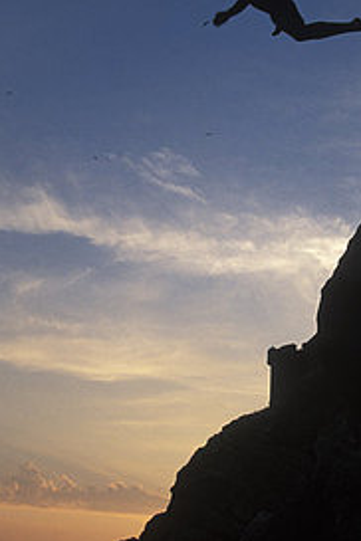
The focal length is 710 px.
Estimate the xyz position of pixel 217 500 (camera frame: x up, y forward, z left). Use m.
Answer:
(-12.52, 39.49, -2.07)

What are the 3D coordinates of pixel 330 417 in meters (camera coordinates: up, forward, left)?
(-5.75, 28.14, -5.93)

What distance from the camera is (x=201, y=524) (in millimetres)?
39230

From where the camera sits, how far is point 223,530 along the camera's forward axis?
3837cm

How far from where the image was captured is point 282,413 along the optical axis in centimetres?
3947

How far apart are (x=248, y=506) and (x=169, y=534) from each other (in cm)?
544

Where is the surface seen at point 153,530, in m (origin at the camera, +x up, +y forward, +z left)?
(-15.56, 43.67, 1.53)

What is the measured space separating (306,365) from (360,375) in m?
23.9

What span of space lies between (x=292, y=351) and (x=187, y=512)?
36.2 ft

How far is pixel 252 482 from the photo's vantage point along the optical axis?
3894 centimetres

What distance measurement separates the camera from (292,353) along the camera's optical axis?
43.1 m

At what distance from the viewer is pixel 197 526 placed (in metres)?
39.3

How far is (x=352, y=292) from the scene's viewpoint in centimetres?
1531

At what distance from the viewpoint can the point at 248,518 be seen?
38.0 meters

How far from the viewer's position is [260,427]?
131 feet
